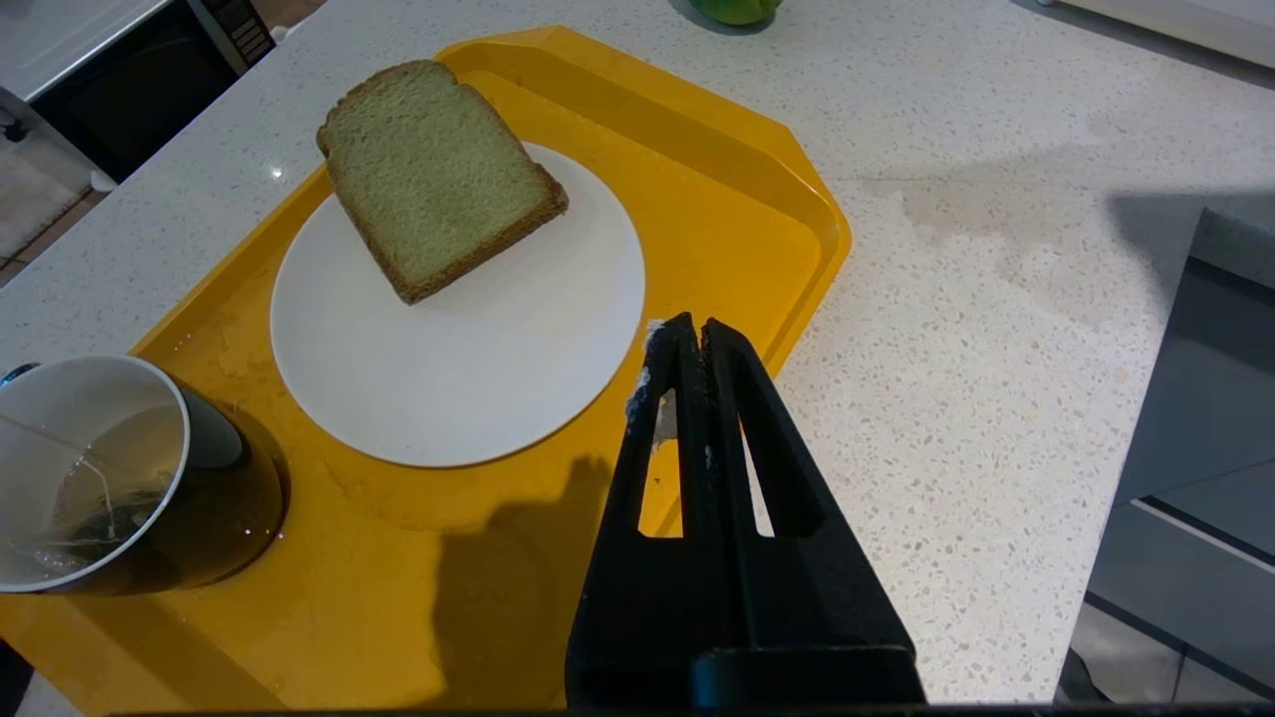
What width must the gripper clear to close on the bread?
(A) 101 millimeters (B) 54 millimeters
Answer:
A
What distance is the white plate from the camera at?
(A) 342 millimeters (B) 219 millimeters (C) 532 millimeters (D) 827 millimeters
Answer:
A
The yellow tray and the mug: which one is nearer to the camera?
(A) the yellow tray (B) the mug
Answer:
B
